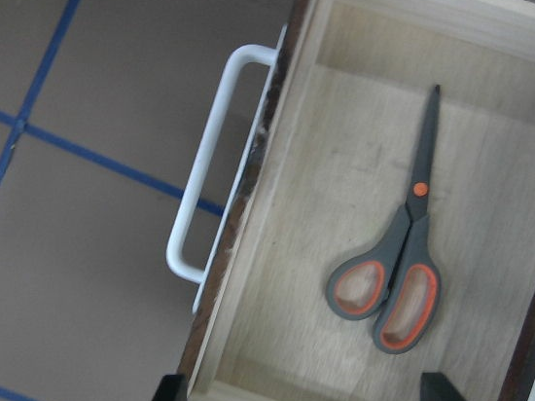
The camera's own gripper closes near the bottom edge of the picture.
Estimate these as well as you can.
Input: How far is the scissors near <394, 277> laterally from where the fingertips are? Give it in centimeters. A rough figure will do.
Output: Right by 8 cm.
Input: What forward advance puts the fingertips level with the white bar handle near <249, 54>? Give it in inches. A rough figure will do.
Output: 6 in.
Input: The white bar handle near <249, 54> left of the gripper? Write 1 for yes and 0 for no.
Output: 1
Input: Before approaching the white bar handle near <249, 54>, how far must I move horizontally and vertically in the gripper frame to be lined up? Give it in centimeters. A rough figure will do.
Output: Left by 2 cm, then up by 16 cm.
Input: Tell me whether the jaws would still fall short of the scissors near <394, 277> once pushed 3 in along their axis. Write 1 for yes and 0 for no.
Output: 1
